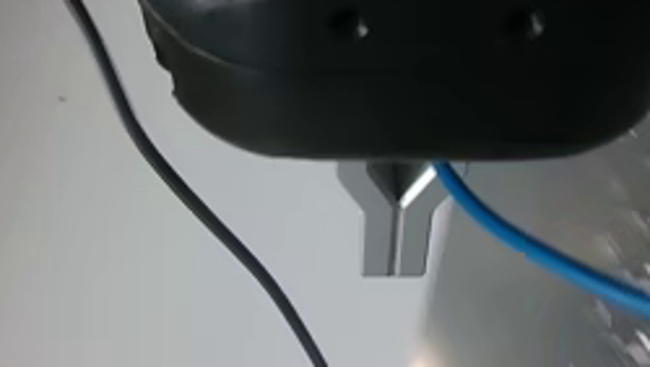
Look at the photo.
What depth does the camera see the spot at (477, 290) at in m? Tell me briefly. Roughly 0.241 meters from the viewpoint.
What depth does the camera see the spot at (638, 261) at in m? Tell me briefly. Roughly 0.228 meters from the viewpoint.
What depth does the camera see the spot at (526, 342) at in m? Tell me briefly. Roughly 0.228 meters from the viewpoint.
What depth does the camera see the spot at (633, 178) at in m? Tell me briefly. Roughly 0.239 meters from the viewpoint.
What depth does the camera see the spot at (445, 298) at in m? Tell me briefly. Roughly 0.243 meters from the viewpoint.
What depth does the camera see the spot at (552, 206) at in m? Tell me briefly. Roughly 0.244 meters from the viewpoint.
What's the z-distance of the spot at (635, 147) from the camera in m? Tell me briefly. It's 0.243 meters away.
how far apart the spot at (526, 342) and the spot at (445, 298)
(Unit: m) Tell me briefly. That's roughly 0.028 meters.
